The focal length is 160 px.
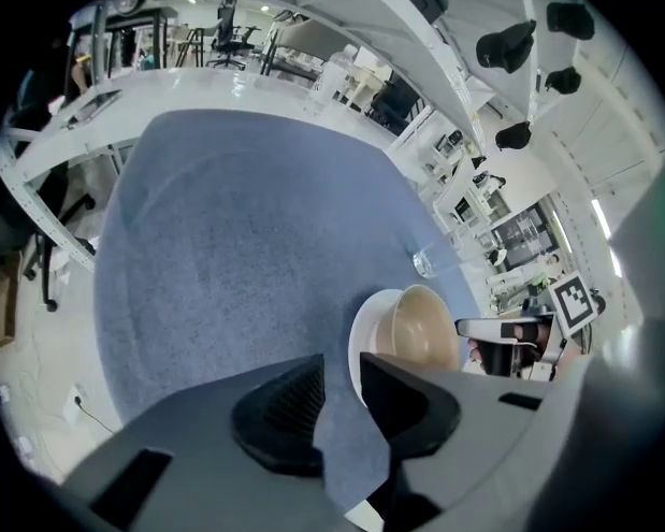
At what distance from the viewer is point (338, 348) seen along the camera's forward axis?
14.4 centimetres

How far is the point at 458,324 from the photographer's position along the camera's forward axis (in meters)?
0.18

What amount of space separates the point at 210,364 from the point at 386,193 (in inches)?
15.40

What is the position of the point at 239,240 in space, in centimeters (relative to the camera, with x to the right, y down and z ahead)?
(-8.8, -2.5, 14.2)

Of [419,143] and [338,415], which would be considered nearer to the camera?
[338,415]

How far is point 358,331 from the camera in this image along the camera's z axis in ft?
0.51

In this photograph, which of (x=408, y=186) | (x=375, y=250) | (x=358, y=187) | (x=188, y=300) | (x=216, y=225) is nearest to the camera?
(x=188, y=300)

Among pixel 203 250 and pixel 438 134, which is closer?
pixel 203 250

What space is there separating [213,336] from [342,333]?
0.371ft

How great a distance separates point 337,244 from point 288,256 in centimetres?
6.6

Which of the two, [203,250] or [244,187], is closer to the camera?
[203,250]

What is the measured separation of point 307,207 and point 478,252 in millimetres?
245

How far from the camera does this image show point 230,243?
136 mm

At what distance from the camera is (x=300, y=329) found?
0.446ft

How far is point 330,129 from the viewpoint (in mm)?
363

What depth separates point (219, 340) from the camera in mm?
103

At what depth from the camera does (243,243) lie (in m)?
0.14

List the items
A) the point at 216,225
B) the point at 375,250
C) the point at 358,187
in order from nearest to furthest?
the point at 216,225 < the point at 375,250 < the point at 358,187

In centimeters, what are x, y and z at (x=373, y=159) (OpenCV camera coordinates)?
(10.9, -29.3, 39.6)

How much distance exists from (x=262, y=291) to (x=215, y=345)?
5.8 centimetres

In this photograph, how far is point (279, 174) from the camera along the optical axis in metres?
0.20

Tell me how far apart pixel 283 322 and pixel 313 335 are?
30mm

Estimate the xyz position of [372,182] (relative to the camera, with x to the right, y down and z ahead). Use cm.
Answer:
(8.4, -18.1, 32.3)
